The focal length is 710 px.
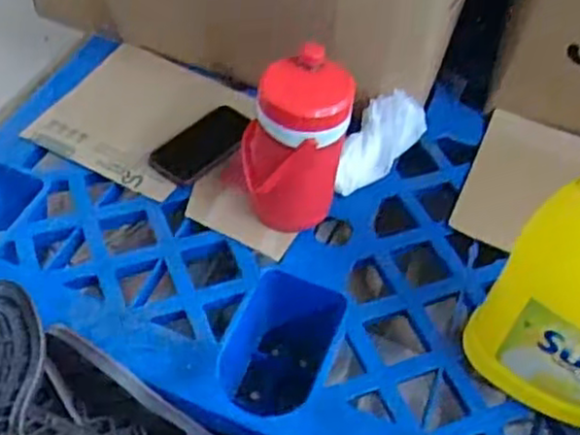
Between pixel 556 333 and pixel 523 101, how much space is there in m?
0.475

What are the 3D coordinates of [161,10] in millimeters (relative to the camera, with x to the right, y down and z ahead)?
(-201, -326, 1109)

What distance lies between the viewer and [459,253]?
0.946 meters

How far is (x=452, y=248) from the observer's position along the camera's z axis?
948 millimetres

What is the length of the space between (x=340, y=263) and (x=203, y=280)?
0.690 ft

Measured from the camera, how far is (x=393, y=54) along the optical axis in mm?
960

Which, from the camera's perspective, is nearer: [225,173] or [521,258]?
[521,258]

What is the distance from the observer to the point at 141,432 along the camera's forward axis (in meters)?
0.808

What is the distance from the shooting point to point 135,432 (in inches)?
31.87

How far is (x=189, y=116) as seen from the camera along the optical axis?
3.445ft

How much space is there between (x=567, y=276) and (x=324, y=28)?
0.459m

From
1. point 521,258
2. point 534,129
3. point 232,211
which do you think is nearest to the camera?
point 521,258

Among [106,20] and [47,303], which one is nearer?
[47,303]

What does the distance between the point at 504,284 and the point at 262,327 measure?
1.107ft

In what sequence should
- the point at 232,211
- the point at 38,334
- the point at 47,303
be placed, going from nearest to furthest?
1. the point at 38,334
2. the point at 47,303
3. the point at 232,211

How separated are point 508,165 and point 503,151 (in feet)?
0.076

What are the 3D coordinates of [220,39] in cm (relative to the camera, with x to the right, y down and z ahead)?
(-10.9, -27.7, 110.1)

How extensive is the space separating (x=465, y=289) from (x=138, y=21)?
0.651 metres

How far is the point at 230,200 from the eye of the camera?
3.040 ft

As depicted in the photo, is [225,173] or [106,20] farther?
[106,20]

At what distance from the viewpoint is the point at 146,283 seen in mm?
860

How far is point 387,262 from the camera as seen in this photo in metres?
0.925

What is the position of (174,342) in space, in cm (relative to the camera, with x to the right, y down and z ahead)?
(-13.3, 14.3, 81.3)
